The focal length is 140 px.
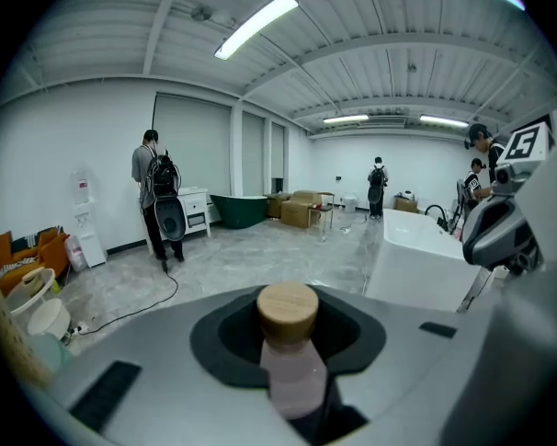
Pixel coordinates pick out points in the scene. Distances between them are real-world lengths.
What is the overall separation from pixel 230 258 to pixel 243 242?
0.44 m

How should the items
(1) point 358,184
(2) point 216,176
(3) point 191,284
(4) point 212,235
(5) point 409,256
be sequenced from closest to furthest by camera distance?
(5) point 409,256, (3) point 191,284, (4) point 212,235, (2) point 216,176, (1) point 358,184

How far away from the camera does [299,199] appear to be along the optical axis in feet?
9.06

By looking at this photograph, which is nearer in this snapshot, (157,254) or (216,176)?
(157,254)

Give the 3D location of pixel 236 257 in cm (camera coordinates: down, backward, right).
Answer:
(41.5, -158.5, -49.6)

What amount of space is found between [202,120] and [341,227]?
335.3 cm

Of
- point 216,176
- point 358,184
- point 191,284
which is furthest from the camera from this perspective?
point 358,184

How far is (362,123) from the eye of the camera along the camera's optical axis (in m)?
2.75

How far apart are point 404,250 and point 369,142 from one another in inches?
156.46

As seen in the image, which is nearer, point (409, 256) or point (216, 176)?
point (409, 256)

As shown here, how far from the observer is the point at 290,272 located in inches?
52.98

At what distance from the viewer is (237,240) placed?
202.8cm

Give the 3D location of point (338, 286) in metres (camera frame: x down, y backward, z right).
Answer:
(0.573, -1.117, 0.535)

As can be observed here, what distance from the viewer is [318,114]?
2.75 m

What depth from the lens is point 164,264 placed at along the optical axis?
4.002 ft

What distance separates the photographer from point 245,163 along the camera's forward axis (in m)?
2.92

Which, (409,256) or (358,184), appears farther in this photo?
(358,184)

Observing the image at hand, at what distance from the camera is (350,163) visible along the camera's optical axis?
12.185ft

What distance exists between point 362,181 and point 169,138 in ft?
15.51

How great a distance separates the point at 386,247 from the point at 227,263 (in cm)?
149.6

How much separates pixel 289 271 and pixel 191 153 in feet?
8.20

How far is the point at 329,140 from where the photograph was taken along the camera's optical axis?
3.93m

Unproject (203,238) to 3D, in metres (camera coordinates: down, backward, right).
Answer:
(0.250, -2.040, -1.183)
